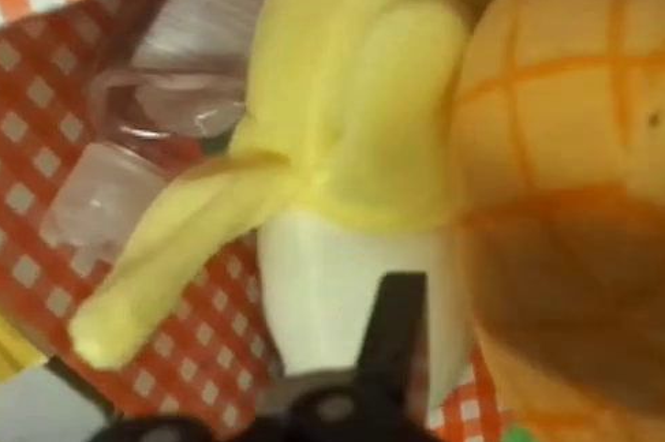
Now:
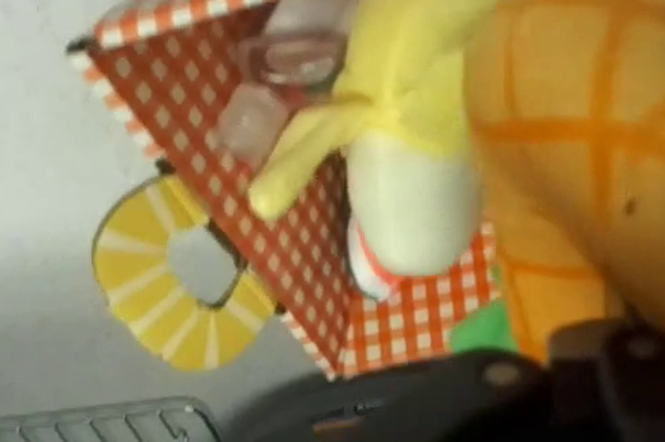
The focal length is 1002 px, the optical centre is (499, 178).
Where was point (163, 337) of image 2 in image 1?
out of view
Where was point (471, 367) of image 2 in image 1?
on the gripper
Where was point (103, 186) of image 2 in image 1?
out of view
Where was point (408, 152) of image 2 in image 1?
[354, 251]
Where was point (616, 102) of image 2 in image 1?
moved
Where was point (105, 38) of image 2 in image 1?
out of view
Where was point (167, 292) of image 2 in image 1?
out of view
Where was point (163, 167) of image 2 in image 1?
out of view
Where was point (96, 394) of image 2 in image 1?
out of view
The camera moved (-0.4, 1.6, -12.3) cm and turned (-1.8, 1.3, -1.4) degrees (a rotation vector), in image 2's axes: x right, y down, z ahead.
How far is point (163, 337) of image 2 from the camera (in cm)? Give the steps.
Same point in image 1: out of view, so can't triangulate
Depth by eye ≈ 34.2 cm
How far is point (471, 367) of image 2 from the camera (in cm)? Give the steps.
Same point in image 1: it moves with the camera, so can't triangulate
Depth by eye ≈ 12.1 cm
